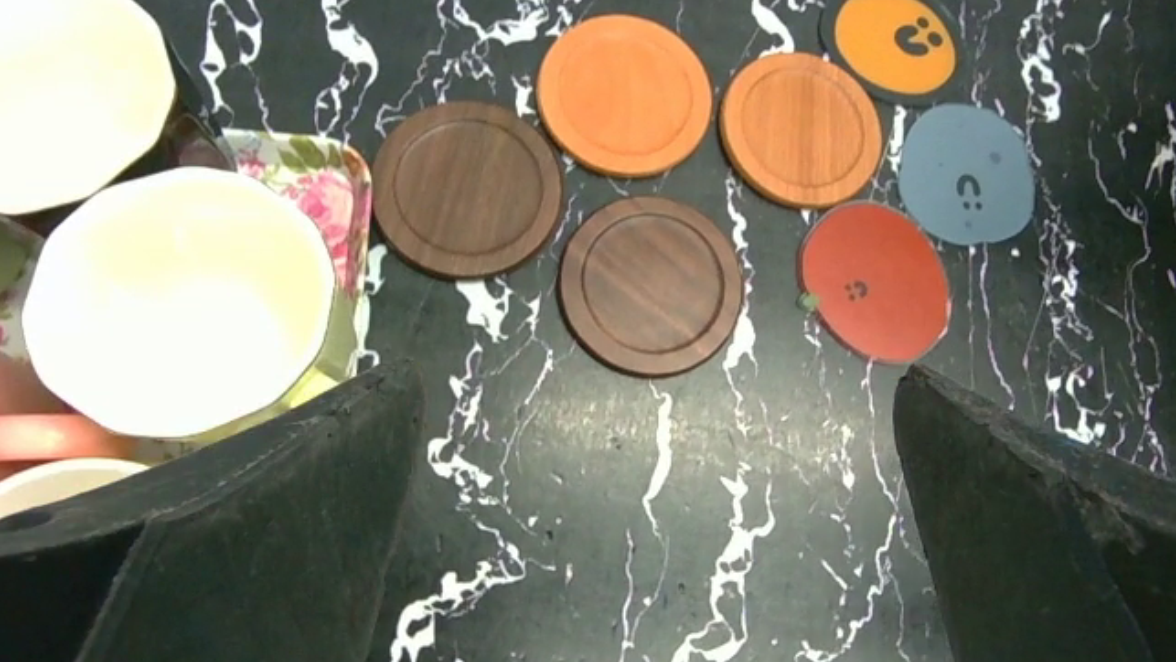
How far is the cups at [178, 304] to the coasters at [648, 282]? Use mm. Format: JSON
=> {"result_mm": 203}
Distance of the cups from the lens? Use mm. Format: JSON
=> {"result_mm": 234}
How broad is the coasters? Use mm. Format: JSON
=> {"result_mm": 89}
